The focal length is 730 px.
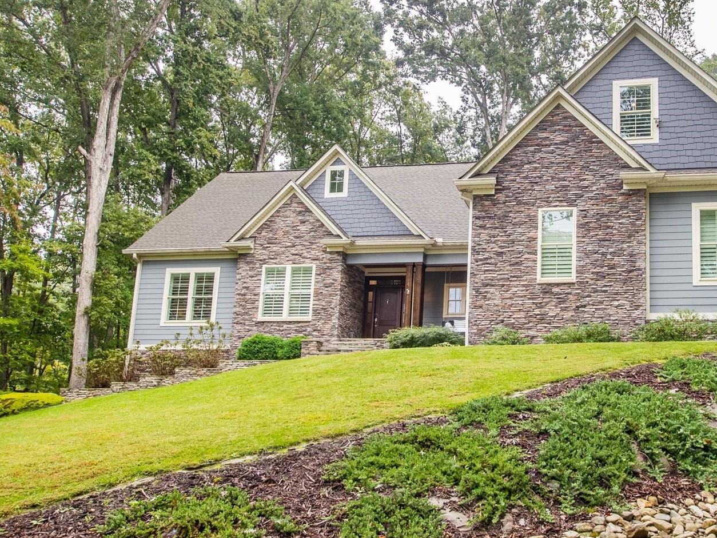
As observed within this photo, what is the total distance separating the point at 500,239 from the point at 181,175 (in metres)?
20.1

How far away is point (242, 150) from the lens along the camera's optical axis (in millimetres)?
36345

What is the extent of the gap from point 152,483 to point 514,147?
12.0 meters

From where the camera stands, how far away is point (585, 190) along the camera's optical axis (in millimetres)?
15771

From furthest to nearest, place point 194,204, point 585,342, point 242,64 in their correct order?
1. point 242,64
2. point 194,204
3. point 585,342

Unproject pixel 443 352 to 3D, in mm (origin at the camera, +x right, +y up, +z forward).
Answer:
(1644, -1569, 14065)

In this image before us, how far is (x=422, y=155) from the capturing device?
3988 cm

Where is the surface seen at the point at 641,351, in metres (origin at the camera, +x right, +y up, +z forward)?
(4.61, -1.34, 11.73)

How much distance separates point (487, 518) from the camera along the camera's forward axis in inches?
228

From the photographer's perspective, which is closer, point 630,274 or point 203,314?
point 630,274

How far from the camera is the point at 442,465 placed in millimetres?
6542

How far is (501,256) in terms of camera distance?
16.3 m

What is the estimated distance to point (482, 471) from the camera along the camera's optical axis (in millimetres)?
6394

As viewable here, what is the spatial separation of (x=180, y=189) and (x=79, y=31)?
11129mm

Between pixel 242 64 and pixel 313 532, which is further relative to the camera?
pixel 242 64

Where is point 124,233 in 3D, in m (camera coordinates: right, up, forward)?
(-8.68, 1.39, 28.47)

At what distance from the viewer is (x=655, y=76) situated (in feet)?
53.3

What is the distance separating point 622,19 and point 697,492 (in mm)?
28064

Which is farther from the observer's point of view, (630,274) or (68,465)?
(630,274)

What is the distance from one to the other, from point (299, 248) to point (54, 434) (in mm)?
10954

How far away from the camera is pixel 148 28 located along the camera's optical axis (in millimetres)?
22718

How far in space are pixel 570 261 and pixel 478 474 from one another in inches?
404

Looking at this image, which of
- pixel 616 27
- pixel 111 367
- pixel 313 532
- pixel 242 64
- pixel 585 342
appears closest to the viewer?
pixel 313 532
